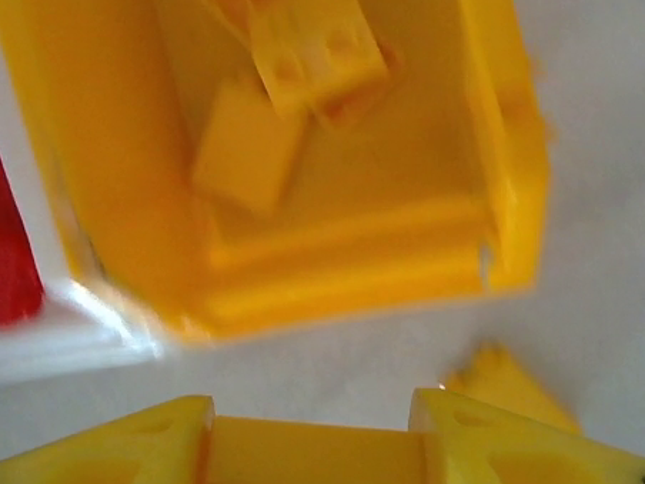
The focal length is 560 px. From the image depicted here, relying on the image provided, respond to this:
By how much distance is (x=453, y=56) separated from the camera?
188mm

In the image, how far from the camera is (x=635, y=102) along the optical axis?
18.5cm

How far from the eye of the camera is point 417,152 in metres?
0.198

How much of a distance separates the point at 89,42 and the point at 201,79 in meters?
0.048

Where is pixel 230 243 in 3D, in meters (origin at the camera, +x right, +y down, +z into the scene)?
(-0.035, 0.000, 0.215)

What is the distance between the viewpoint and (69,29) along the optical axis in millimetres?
153

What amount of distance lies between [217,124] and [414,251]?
0.266ft

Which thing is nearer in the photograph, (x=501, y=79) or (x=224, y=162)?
(x=501, y=79)

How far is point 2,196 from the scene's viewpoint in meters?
0.200

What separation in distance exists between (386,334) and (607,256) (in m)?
0.083

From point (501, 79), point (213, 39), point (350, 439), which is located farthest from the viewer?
point (213, 39)

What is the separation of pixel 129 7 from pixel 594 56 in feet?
0.515

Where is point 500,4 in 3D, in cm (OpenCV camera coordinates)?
(3.8, -5.1, 11.8)

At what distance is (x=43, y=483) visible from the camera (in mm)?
66

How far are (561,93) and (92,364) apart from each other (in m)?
0.218

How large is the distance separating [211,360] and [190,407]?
0.156 meters

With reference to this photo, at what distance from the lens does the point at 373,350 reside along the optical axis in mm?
222

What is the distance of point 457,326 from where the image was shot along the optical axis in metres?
0.214

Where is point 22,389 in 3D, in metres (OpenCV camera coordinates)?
(-0.139, 0.068, 0.258)

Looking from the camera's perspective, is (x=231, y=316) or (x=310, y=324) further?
(x=310, y=324)

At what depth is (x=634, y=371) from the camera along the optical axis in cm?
20.6

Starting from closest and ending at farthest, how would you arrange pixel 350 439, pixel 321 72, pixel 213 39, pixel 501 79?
1. pixel 350 439
2. pixel 501 79
3. pixel 321 72
4. pixel 213 39

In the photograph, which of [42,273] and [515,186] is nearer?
[515,186]
